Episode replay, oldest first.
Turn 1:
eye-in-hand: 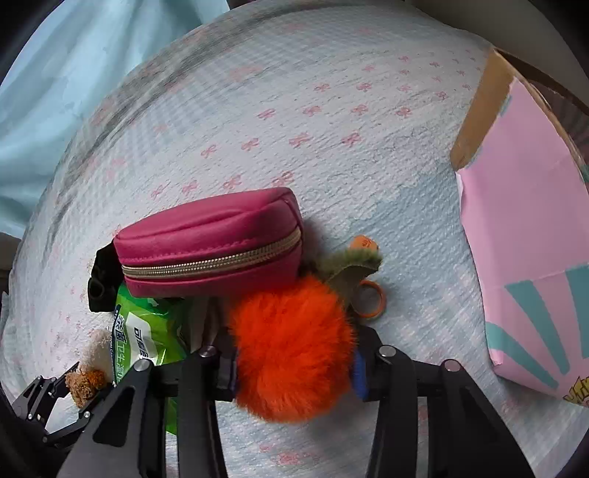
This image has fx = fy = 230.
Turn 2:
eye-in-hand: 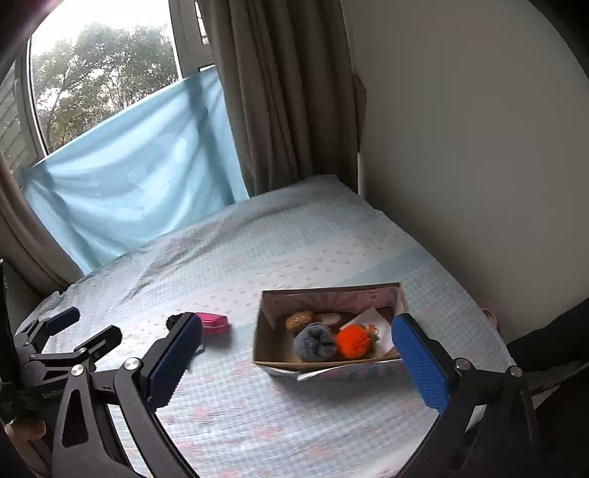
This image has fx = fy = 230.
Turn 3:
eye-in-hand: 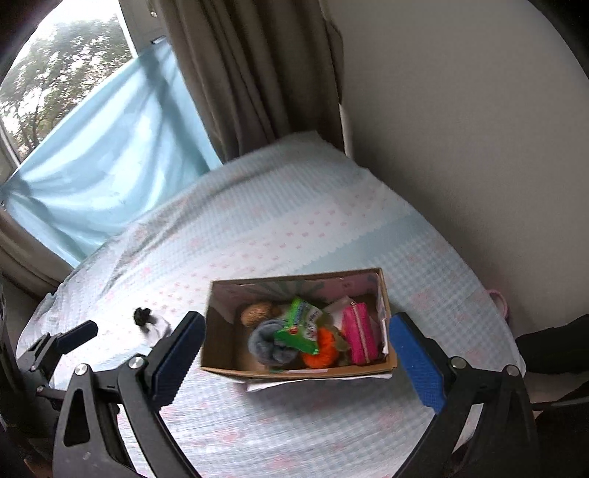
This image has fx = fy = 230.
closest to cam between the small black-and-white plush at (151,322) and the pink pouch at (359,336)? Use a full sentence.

From the camera's viewpoint, the closer of the small black-and-white plush at (151,322) and the pink pouch at (359,336) is the pink pouch.

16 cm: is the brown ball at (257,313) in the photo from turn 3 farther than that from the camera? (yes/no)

yes

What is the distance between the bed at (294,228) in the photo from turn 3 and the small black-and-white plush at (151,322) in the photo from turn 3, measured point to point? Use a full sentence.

The real-world distance between the bed at (294,228) in the photo from turn 3 and the small black-and-white plush at (151,322) in the photo from turn 3 is approximately 44.3 cm.

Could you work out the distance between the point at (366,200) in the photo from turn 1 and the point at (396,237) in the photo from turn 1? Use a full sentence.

The 3D distance between the point at (366,200) in the photo from turn 1 and the point at (396,237) in the photo from turn 1 comes to 2.9 cm.

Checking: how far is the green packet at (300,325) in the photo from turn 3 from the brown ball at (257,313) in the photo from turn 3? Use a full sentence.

The distance of the green packet at (300,325) in the photo from turn 3 from the brown ball at (257,313) in the photo from turn 3 is about 9.5 cm.

